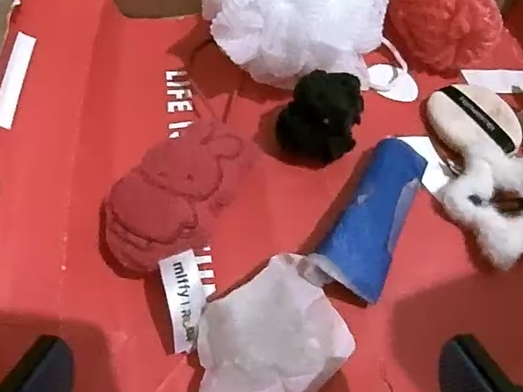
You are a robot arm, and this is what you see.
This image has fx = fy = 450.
- From the viewpoint of someone looking back toward the camera, is the red towel at (159, 202) on their right or left?
- Right
- If y increases upward from the bottom of the image, is the y of the black pompom minus the y of the white bath pouf negative or positive?
- Negative
- Mirror this picture across its horizontal midline: is the blue tube now right or left of centre?
- Right
- In a top-to-bottom list of what's in the photo, would the white bath pouf be placed ahead of the black pompom?
- Yes
